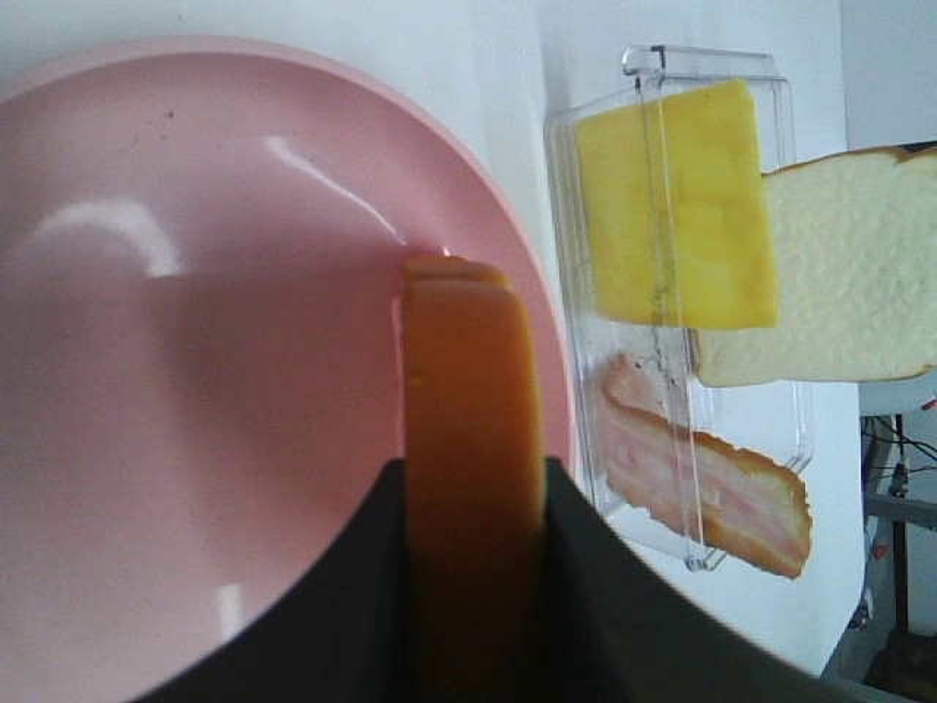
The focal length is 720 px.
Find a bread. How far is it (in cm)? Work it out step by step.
Pixel: (854, 216)
Endpoints: (816, 161), (816, 380)
Size in pixels = 380 - 161 = 219 px
Real size ≈ 9.9 cm
Depth = focal length · real size / size in pixels = 720 · 9.9 / 219 = 32.5 cm
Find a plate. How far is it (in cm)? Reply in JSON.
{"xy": [220, 201], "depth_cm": 17.7}
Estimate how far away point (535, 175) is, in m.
0.282
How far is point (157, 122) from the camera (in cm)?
16.0
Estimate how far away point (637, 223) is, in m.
0.266
